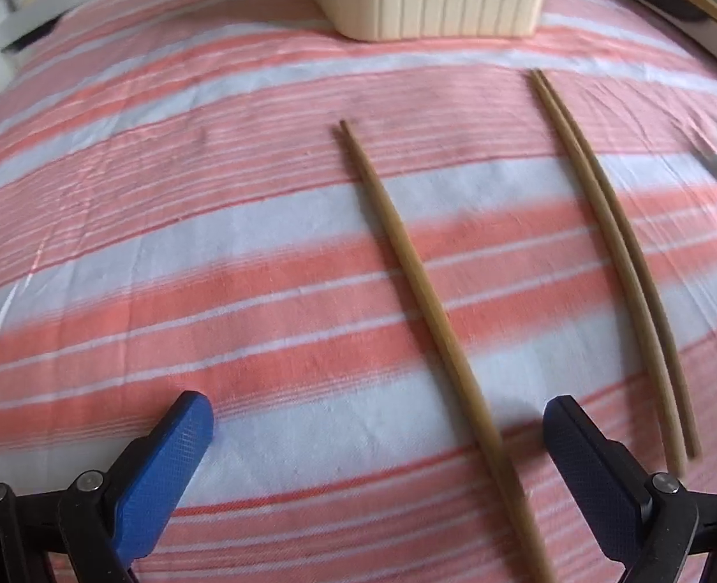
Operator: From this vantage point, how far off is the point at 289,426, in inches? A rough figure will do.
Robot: ~4 in
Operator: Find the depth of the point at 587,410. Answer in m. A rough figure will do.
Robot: ~0.11 m
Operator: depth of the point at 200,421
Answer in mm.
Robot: ~100 mm
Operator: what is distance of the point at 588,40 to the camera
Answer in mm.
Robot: ~244 mm
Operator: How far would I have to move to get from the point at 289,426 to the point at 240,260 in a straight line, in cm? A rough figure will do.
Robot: ~6 cm
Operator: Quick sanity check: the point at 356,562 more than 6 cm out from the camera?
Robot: yes
